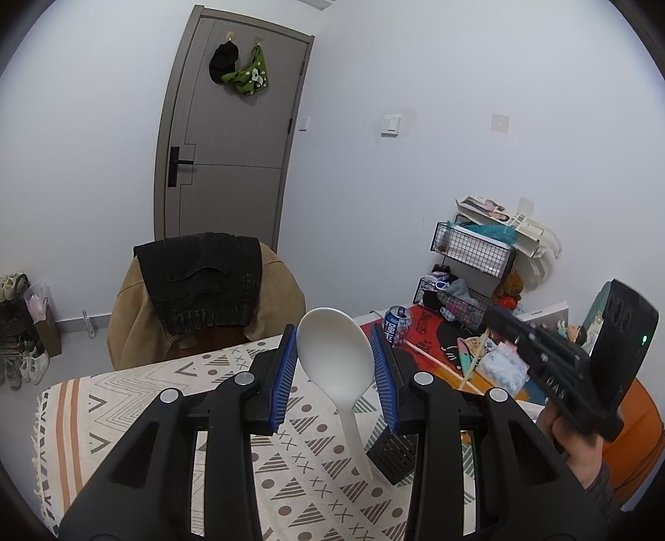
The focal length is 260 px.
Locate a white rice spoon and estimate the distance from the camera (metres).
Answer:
(333, 354), 0.115 metres

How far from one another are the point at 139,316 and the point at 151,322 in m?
0.030

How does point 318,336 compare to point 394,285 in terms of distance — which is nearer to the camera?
point 318,336

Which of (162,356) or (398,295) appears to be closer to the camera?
(162,356)

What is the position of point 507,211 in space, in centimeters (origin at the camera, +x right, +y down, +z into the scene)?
(52.6, -16.5, 62.5)

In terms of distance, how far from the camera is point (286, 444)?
314mm

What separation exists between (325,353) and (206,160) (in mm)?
1558

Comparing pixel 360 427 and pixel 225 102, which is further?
pixel 225 102

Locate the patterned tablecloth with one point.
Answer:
(125, 400)

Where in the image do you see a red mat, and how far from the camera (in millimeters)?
(432, 337), 667 millimeters

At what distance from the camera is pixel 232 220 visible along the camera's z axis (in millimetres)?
1593

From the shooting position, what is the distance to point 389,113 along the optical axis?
98.3 cm

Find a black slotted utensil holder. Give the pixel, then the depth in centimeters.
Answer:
[393, 456], 27.2 centimeters

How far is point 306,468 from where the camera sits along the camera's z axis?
0.280m

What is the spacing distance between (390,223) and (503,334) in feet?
3.107

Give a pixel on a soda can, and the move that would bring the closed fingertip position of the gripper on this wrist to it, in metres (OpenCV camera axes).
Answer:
(397, 325), offset (0.139, 0.090, 0.393)

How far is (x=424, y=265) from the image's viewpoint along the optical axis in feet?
3.199

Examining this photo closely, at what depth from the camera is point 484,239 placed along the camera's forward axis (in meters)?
0.627

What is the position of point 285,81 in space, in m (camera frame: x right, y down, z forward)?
(-0.308, -1.230, 1.357)

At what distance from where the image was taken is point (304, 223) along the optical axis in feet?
5.197

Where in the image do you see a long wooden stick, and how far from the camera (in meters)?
[437, 362], 0.514 meters

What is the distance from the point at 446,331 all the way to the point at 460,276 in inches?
9.64

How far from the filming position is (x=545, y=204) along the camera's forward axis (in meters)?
0.572
